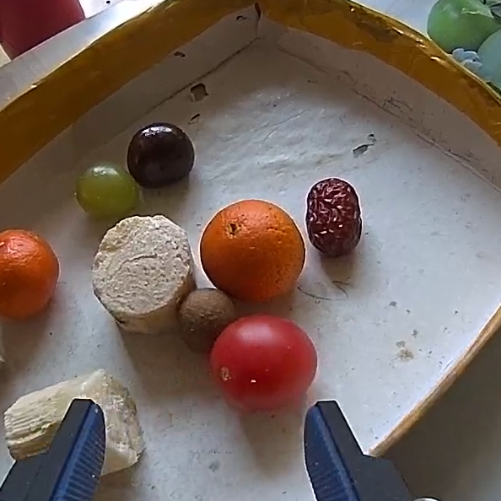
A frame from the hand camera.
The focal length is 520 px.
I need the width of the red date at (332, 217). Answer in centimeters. approx. 2 cm
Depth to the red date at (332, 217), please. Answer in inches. approx. 7 in
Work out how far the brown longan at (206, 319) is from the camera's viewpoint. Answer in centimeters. approx. 17 cm
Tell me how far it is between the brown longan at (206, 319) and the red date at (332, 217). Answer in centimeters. approx. 6 cm
